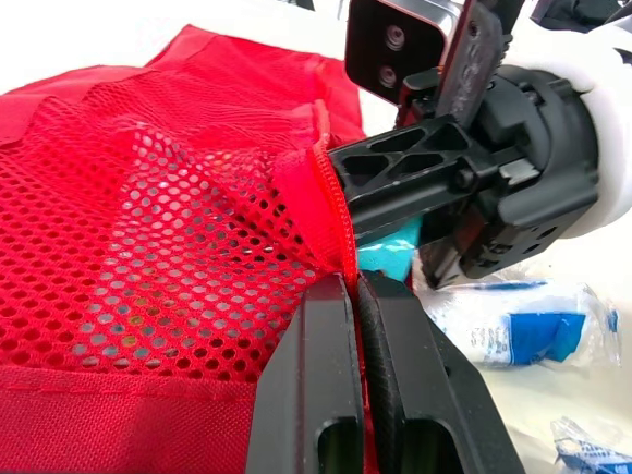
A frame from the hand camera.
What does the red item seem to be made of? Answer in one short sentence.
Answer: It seems to be made of fabric, with a mesh section.
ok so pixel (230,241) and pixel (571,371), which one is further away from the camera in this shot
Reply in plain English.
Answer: In terms of distance to the camera, between pixel (230,241) and pixel (571,371) the larger belongs to pixel (571,371).
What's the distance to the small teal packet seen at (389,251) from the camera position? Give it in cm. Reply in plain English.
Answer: Looking through the camera, the small teal packet seen at (389,251) is about 11.4 centimeters away.
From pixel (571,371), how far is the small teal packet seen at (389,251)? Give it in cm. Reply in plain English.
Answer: The direct distance between pixel (571,371) and the small teal packet seen at (389,251) works out to 12.7 centimeters.
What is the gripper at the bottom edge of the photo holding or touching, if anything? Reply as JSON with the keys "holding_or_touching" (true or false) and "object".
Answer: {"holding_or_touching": true, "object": "the edge of a red mesh bag or cloth"}
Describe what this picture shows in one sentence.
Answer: A close-up from a gripper's camera shows a red mesh bag or cloth on a white surface, with a second black robotic gripper reaching in and some plastic-wrapped packets nearby.
